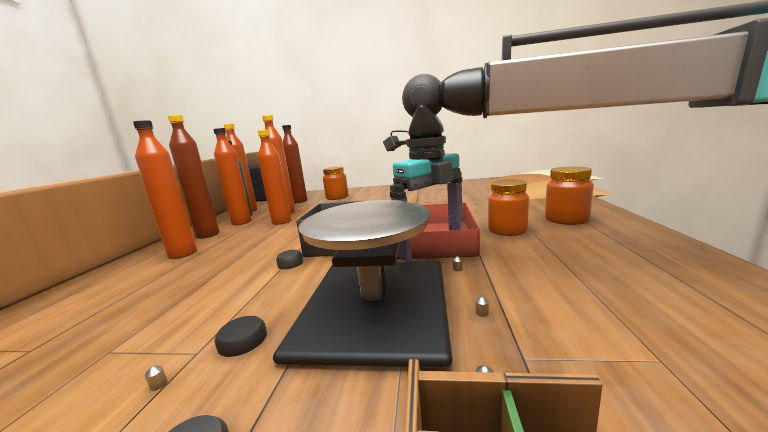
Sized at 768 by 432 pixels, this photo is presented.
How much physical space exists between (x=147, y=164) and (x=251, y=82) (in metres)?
1.118

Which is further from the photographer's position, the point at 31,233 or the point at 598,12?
the point at 598,12

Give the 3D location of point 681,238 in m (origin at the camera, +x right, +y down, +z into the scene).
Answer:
(0.598, 0.045, 0.603)

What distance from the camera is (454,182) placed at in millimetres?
594

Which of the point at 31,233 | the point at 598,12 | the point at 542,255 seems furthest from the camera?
the point at 598,12

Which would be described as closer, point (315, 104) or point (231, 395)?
point (231, 395)

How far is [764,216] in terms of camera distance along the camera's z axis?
1.494 meters

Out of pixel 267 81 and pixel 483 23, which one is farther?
pixel 267 81

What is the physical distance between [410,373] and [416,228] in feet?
0.607

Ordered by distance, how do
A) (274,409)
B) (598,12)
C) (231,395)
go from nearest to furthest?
(274,409) < (231,395) < (598,12)

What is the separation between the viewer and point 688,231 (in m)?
1.559

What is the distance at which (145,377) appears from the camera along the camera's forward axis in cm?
34.8

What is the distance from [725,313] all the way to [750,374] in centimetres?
11.8

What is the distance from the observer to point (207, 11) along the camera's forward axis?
1550 mm

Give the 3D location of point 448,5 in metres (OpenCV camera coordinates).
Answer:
(0.302, -0.987, 1.407)

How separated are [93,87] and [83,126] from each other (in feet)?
0.815

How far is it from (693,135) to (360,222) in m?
1.870

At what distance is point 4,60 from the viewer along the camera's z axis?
1.353 meters

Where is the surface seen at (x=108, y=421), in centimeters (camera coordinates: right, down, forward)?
(-29.2, 21.8, 31.8)

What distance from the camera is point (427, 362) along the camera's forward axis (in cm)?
33.9

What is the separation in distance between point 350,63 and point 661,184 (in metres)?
1.687

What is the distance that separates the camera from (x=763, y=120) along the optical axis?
1379 mm

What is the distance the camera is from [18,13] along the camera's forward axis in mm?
1409
